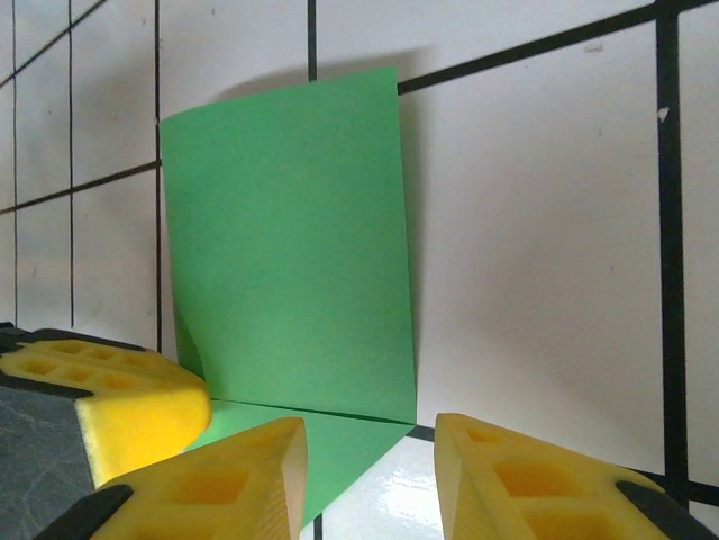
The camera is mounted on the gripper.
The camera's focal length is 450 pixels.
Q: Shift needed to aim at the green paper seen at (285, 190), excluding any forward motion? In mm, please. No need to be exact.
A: left: 26, then up: 33
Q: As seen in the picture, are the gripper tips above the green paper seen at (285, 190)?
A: no
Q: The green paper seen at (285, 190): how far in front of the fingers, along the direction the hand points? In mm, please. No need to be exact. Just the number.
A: 72
